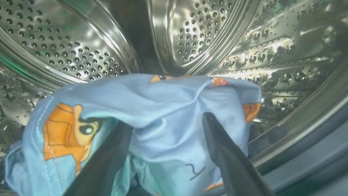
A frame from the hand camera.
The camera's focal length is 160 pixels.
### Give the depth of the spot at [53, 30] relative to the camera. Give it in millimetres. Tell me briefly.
From the lens, the spot at [53, 30] is about 285 mm away.

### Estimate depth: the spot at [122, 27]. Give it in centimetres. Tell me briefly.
The z-distance from the camera to the spot at [122, 27] is 29.3 cm.

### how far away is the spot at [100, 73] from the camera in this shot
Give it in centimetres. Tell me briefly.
Measured from the camera, the spot at [100, 73] is 34.9 cm away.

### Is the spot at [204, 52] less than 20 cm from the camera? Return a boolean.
false

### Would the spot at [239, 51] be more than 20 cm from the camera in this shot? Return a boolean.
true

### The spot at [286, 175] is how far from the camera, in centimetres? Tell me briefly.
The depth of the spot at [286, 175] is 10.4 cm.

